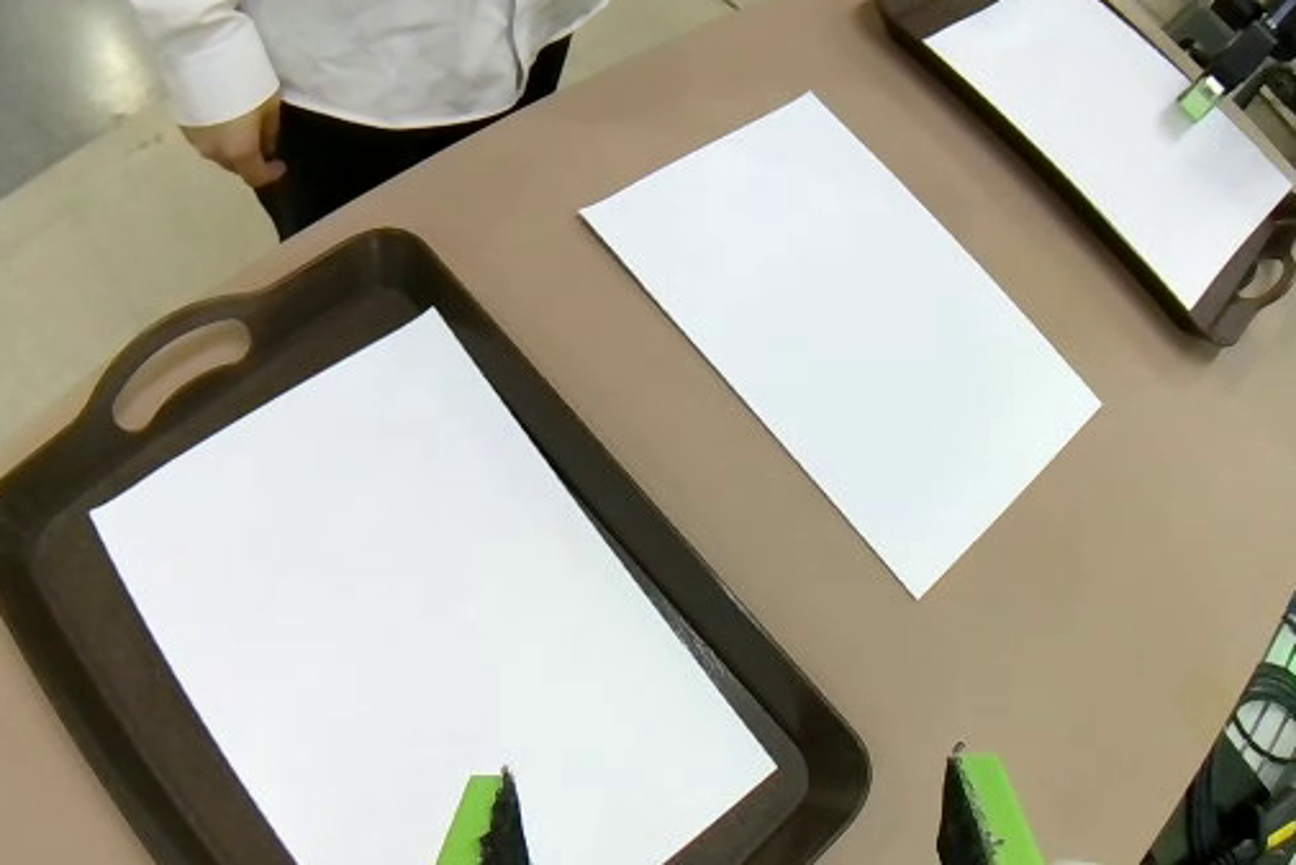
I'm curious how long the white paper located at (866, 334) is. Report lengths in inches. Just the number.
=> 11.6
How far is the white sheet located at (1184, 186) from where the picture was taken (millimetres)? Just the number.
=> 689
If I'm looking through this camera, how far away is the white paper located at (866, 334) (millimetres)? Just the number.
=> 549
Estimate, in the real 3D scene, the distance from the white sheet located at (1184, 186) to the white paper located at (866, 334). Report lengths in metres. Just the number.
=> 0.393
